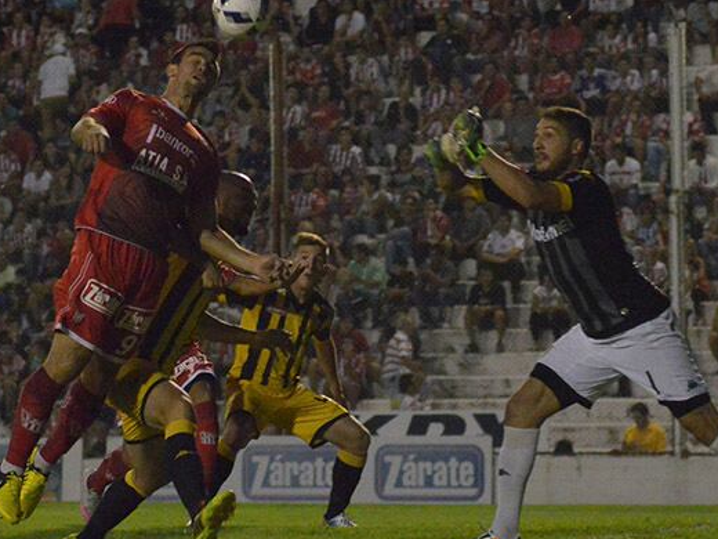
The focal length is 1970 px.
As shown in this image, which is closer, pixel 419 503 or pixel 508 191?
pixel 508 191

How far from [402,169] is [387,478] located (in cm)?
410

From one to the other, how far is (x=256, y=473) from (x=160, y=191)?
10.6 metres

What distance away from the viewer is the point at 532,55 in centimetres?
2232

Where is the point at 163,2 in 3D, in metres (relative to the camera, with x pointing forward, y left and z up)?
(29.18, 2.89, 3.95)

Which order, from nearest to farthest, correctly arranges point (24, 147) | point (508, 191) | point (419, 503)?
point (508, 191) → point (419, 503) → point (24, 147)

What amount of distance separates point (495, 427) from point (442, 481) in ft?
2.50

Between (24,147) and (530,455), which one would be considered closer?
(530,455)

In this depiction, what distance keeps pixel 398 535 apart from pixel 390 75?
12.6m

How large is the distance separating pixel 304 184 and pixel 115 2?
8.64m

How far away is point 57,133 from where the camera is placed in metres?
24.1

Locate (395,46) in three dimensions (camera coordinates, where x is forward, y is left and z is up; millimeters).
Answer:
(24821, -462, 2815)

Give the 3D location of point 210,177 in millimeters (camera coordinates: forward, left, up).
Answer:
(10406, 782, 484)

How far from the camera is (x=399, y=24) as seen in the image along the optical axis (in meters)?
26.9

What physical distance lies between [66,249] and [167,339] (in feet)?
41.8

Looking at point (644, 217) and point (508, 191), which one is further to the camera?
point (644, 217)

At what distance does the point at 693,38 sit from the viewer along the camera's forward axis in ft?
77.4

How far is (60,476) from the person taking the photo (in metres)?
21.7

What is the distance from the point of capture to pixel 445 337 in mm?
22278

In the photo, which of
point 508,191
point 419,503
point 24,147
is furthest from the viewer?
point 24,147

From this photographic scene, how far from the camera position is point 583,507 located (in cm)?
1929

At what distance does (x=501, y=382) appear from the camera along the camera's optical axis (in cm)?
2262

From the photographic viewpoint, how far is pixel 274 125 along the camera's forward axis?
20.0 metres
